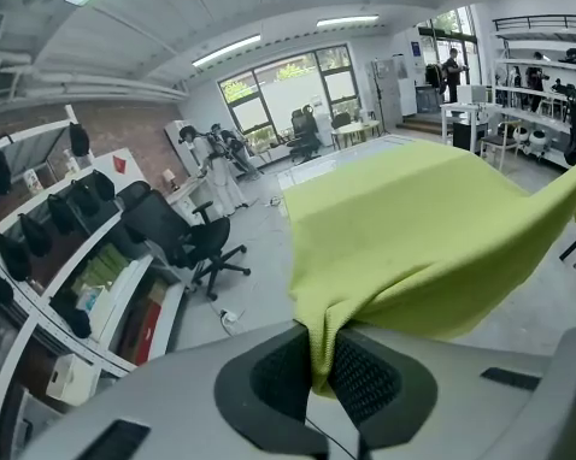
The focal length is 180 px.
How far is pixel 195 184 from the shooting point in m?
3.906

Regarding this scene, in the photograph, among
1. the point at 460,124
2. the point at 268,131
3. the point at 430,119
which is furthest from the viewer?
the point at 268,131

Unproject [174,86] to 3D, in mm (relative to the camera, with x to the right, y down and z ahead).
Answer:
(-4055, -4777, 4979)

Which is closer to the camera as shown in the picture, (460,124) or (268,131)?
(460,124)

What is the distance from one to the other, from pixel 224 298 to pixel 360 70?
8.657 meters

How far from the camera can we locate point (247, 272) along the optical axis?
2.485m

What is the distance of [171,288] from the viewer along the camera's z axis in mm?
2435

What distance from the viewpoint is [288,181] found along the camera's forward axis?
46.74 inches

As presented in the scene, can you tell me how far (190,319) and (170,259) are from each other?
847 millimetres

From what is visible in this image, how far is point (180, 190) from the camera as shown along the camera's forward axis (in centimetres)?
388.5

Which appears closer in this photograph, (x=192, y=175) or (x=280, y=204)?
(x=280, y=204)

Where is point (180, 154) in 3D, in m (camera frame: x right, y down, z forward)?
(-3.222, -2.166, 4.994)

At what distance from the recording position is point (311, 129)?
177.38 inches

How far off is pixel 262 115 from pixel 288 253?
6340mm

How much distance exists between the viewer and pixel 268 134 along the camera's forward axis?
6939mm

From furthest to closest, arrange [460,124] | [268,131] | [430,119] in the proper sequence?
[268,131]
[430,119]
[460,124]

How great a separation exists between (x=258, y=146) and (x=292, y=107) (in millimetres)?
2022

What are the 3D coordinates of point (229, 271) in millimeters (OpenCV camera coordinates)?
(-870, 610, 2707)

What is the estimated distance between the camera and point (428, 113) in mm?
5286

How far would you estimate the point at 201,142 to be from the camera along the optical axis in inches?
133.79

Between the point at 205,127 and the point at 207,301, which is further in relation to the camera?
the point at 205,127

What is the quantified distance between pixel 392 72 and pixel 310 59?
10.412ft

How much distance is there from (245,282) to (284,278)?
0.574m
